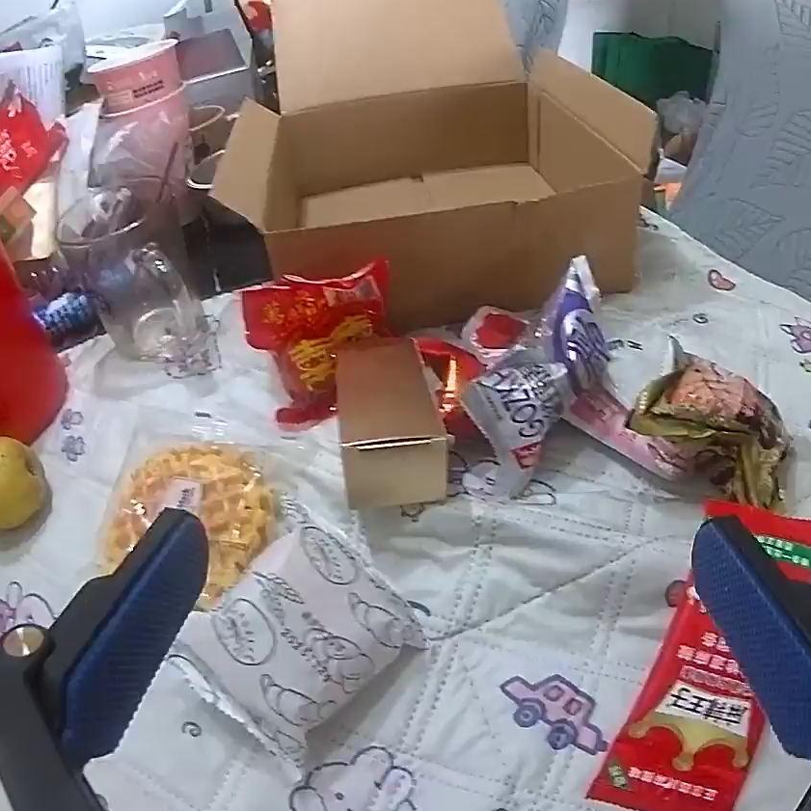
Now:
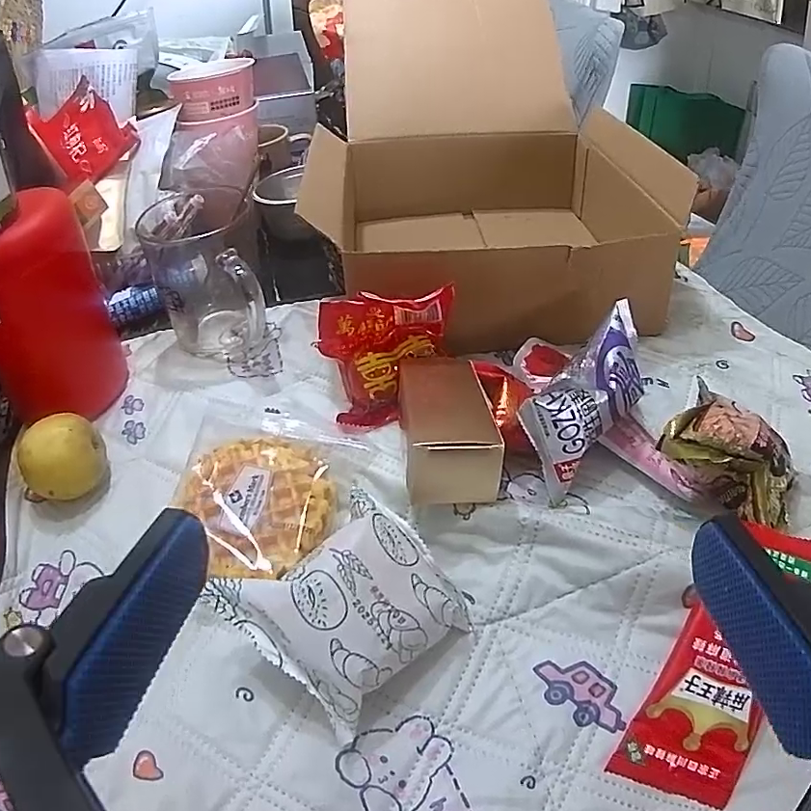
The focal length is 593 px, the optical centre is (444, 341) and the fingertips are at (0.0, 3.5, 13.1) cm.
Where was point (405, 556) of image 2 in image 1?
[341, 573]
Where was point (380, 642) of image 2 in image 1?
[317, 675]
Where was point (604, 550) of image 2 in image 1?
[571, 547]
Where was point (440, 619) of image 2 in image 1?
[386, 641]
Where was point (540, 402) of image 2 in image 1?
[488, 383]
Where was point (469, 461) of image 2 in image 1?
[410, 457]
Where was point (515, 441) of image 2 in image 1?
[465, 428]
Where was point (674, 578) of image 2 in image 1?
[654, 574]
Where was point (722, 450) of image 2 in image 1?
[703, 423]
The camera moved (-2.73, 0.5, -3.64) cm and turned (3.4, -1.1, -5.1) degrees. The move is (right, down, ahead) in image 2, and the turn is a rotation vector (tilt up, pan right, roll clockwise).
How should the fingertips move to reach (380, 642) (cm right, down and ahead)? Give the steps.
In image 1: (317, 675)
Lens distortion: too large to triangulate
Depth ≈ 21.5 cm
Right of the camera ≈ -2.6 cm
Down from the camera ≈ 12.1 cm
Offset = (right, down, depth) − fingertips = (-2.6, 12.1, 21.5) − (0.0, 3.5, 13.1) = (-2.6, 8.6, 8.4) cm
Would the fingertips close on that exact spot? no
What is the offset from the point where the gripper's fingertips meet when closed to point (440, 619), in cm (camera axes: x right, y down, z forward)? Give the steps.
In image 1: (386, 641)
Lens distortion: too large to triangulate
Depth ≈ 23.7 cm
Right of the camera ≈ -0.2 cm
Down from the camera ≈ 12.0 cm
Offset = (right, down, depth) − fingertips = (-0.2, 12.0, 23.7) − (0.0, 3.5, 13.1) = (-0.2, 8.5, 10.6) cm
Would the fingertips close on that exact spot? no
